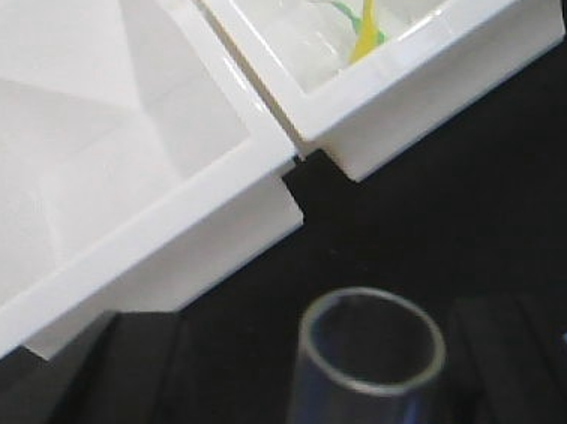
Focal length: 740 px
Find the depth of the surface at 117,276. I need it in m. 0.302 metres
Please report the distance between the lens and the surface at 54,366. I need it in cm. 9.8 centimetres
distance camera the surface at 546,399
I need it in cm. 8.9 centimetres
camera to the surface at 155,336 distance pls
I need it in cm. 11.2 centimetres
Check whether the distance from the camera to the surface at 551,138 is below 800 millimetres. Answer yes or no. yes
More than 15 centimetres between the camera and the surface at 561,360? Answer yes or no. no
